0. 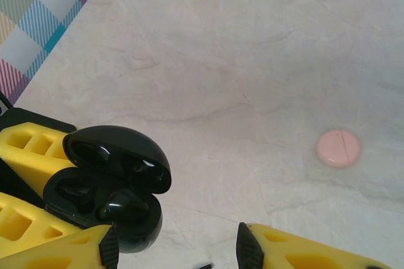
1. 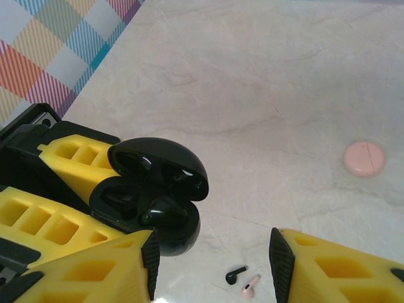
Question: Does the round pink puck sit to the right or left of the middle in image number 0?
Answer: right

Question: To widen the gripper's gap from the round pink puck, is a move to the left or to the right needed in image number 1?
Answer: left

